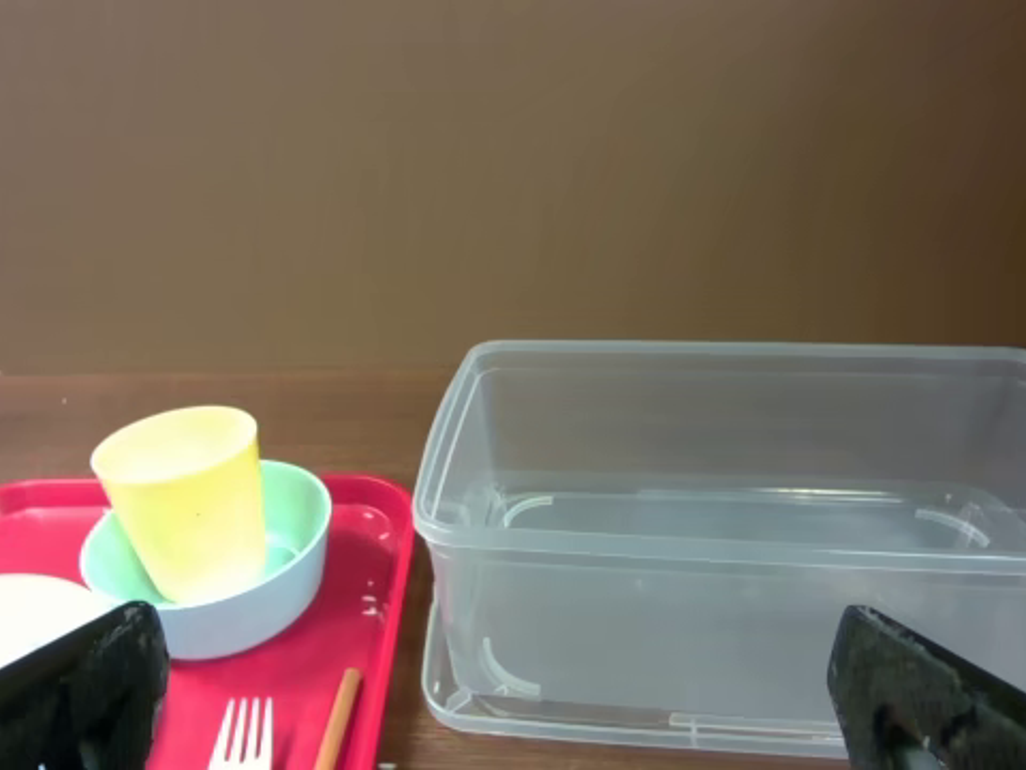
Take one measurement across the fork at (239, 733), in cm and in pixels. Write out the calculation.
Actual size ≈ 2.3 cm
Edges: (219, 733), (272, 733)
Size in the image = 272 - 219 = 53 px
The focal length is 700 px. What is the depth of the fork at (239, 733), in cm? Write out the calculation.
Distance from the camera = focal length * actual size / size in the image = 700 * 2.3 / 53 = 30.4 cm
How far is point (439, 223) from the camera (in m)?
0.58
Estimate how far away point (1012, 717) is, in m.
0.06
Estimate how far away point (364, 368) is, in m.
0.63
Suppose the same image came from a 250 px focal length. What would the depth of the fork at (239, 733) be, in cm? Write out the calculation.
Distance from the camera = focal length * actual size / size in the image = 250 * 2.3 / 53 = 10.8 cm
